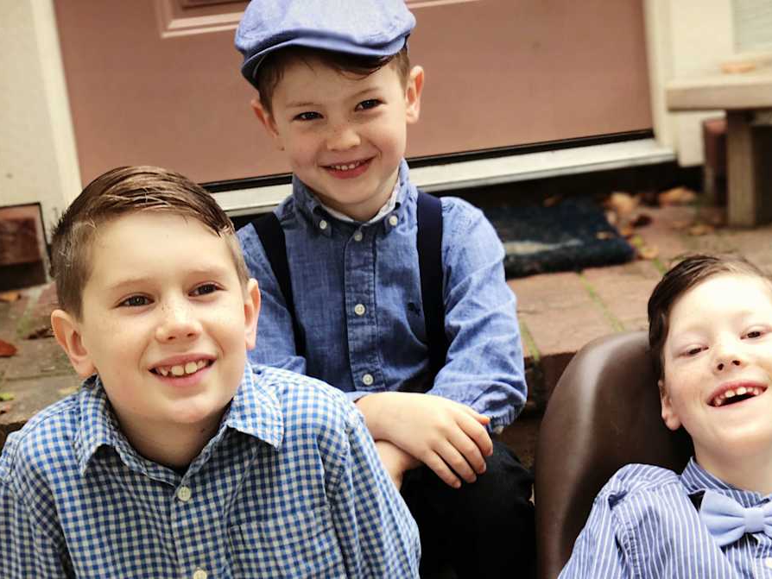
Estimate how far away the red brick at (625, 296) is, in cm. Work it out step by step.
Endpoints: (580, 278), (660, 278)
Actual size ≈ 19.9 cm
Apparent size = 660 - 580 = 80 px
Focal length ≈ 1200 px
Depth = focal length · actual size / apparent size = 1200 · 19.9 / 80 = 298.5 cm
